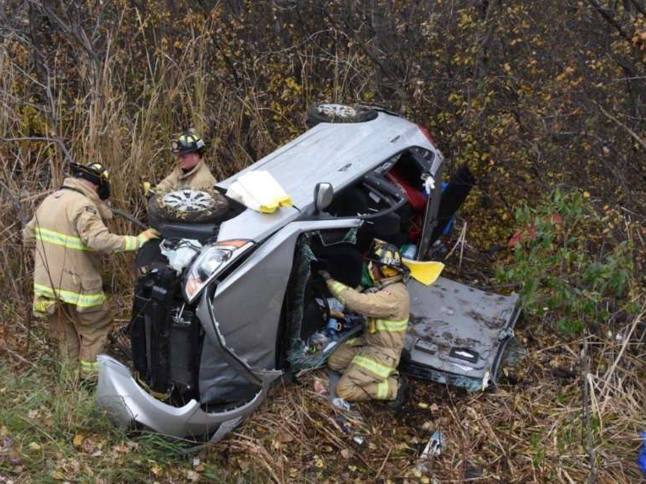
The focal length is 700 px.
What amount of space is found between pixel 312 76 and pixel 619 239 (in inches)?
177

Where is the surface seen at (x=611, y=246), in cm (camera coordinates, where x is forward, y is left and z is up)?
(634, -259, -4)

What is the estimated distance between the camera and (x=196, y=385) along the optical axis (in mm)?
4606

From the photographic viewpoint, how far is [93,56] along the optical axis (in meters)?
7.44

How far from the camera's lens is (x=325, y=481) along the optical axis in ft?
15.6

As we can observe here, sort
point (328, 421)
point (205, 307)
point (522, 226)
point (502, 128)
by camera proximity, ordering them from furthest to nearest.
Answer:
1. point (502, 128)
2. point (522, 226)
3. point (328, 421)
4. point (205, 307)

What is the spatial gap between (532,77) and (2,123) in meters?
5.75

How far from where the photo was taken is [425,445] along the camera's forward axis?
16.9 feet

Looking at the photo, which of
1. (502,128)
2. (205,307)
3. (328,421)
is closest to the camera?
(205,307)

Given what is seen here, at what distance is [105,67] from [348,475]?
4.85 meters

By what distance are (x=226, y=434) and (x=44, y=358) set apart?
189cm

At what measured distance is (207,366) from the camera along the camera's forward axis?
15.0 feet

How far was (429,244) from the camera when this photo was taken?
269 inches

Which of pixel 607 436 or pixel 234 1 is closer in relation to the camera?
pixel 607 436

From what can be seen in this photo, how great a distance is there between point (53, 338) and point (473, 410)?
347 cm

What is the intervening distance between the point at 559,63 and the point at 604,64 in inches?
22.1

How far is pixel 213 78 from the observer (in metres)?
8.51

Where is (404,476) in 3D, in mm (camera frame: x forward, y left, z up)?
(4773, -556, -1600)

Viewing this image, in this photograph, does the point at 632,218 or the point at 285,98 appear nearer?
the point at 632,218

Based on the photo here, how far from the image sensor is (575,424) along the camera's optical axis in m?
5.01

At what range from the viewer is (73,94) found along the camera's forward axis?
8528 millimetres

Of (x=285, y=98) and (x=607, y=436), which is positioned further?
(x=285, y=98)

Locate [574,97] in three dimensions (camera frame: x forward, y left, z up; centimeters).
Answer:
(716, -255, 147)
